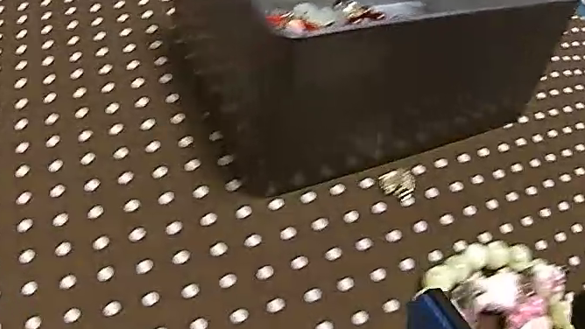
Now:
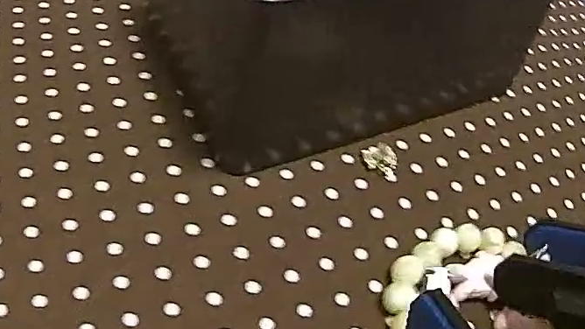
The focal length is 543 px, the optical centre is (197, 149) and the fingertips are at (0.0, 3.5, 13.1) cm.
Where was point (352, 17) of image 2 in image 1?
[378, 50]
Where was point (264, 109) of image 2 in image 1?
[289, 136]
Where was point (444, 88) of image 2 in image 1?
[460, 114]
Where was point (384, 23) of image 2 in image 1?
[407, 55]
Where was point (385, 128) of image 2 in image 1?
[404, 153]
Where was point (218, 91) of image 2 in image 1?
[244, 115]
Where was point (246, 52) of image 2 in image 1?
[275, 82]
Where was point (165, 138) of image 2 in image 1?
[192, 160]
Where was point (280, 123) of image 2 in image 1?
[304, 149]
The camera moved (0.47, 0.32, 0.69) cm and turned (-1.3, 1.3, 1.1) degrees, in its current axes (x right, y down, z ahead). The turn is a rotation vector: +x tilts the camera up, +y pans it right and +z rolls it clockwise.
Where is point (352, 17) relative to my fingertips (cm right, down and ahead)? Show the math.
In image 1: (378, 50)
Lens distortion: too large to triangulate
Depth by eye ≈ 13.5 cm
Right of the camera ≈ 4.0 cm
Down from the camera ≈ -3.5 cm
From the fingertips = (right, down, depth) - fingertips = (4.0, -3.5, 13.5) - (0.0, 3.5, 13.1) = (4.0, -7.0, 0.4) cm
Between the fingers? no
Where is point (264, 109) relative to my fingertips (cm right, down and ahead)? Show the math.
In image 1: (289, 136)
Lens distortion: small
Without the rotation = (289, 136) rotated by (1.3, -1.3, -1.1) degrees = (276, 122)
Shift in y = 122 - 109 = 13 px
Pixels from centre = 122 - 149 = -27 px
Depth = (focal length · move down - pixels from centre · move ahead) / shift = (543 · 0.32 - (-27) · 0.69) / 13 = (173.76 - (-18.63)) / 13 = 192.39 / 13 = 14.8 cm
Right of the camera = (x - centre x) · depth / focal length = (264 - 197) · 14.8 / 543 = 1.8 cm
Down from the camera = (y - centre y) · depth / focal length = (109 - 149) · 14.8 / 543 = -1.1 cm
From the fingertips = (right, down, depth) - fingertips = (1.8, -1.1, 14.8) - (0.0, 3.5, 13.1) = (1.8, -4.6, 1.7) cm
Between the fingers? no
